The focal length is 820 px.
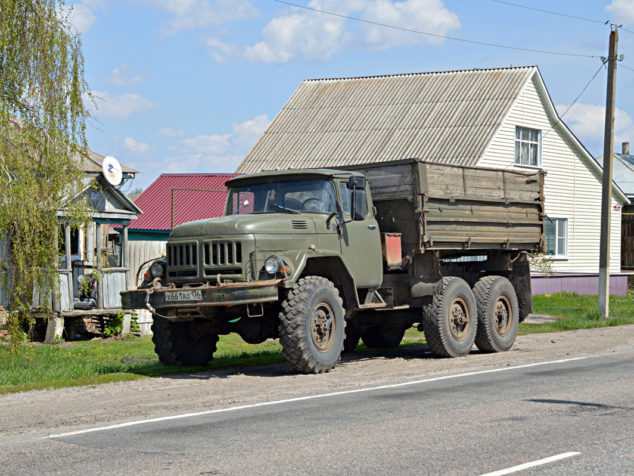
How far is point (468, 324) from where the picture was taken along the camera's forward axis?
14326mm

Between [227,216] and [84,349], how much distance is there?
5.65 metres

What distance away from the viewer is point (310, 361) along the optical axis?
11188 mm

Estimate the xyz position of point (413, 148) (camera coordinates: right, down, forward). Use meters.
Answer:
(3.31, -3.07, 28.21)

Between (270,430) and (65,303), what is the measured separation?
39.0ft

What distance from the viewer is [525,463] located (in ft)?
19.8

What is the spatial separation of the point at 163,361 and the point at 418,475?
7212mm

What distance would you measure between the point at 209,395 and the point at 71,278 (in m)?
9.55

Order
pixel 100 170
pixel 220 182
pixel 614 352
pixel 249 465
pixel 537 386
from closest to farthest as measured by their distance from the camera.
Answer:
pixel 249 465 < pixel 537 386 < pixel 614 352 < pixel 100 170 < pixel 220 182

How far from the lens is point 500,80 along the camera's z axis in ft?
96.6

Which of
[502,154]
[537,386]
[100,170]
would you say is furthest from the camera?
[502,154]

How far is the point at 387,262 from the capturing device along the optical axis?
13.0 meters

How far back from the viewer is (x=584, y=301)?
87.5 ft

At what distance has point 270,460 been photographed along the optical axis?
6.21 metres

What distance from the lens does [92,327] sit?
18982 millimetres

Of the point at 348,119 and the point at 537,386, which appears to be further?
the point at 348,119

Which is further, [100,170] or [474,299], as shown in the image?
[100,170]

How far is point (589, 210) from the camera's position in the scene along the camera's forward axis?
3153cm

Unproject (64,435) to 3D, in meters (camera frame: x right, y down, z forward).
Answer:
(-2.28, 1.78, 7.34)

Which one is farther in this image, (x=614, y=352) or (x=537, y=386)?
(x=614, y=352)

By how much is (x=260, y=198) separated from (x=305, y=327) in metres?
2.31

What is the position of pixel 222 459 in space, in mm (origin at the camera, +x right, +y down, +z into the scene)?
(-729, 1703, 6288)

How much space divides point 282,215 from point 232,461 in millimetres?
5925
